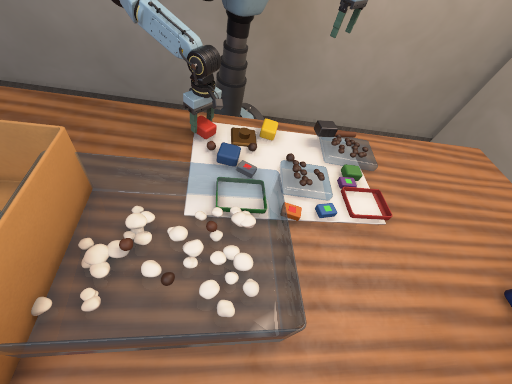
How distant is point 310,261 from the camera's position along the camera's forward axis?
2.045 ft

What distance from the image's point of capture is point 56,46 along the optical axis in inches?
66.10

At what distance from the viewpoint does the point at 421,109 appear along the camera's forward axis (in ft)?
7.610

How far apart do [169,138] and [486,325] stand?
3.340ft

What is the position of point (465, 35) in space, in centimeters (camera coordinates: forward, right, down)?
(182.2, 156.7, -117.0)

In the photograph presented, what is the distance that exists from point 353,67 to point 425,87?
73.6cm

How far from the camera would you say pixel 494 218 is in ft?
2.889

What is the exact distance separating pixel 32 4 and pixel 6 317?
201.0 centimetres

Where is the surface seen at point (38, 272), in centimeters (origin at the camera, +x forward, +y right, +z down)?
(43.3, -38.6, 14.3)

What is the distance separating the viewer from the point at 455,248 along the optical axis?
0.752m

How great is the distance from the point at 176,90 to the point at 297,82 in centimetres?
99.6

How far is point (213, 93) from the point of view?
68.7 centimetres

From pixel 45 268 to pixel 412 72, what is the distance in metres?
2.568

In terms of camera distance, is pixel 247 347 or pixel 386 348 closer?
pixel 247 347

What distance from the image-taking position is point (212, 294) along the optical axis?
19.30 inches

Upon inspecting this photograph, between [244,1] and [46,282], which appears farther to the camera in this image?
[244,1]

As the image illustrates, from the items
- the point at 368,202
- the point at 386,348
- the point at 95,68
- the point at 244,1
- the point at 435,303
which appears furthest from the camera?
the point at 95,68

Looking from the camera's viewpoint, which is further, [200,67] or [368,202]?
[368,202]

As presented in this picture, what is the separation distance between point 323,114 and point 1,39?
243.6 centimetres

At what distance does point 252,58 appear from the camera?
6.030ft

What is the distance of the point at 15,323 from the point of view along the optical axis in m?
0.386

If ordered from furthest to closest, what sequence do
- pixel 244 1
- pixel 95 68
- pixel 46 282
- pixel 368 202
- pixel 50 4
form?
pixel 95 68, pixel 50 4, pixel 244 1, pixel 368 202, pixel 46 282

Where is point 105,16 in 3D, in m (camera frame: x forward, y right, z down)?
(1.567, -0.968, -1.128)
